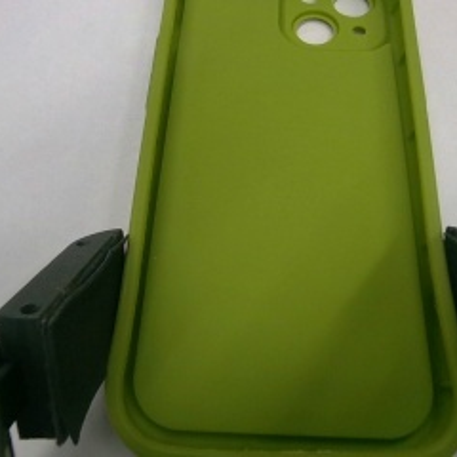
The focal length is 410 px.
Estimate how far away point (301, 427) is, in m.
0.079
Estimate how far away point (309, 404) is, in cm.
8.1
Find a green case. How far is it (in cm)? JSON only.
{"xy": [286, 353], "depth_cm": 8.4}
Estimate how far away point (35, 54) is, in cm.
13.4
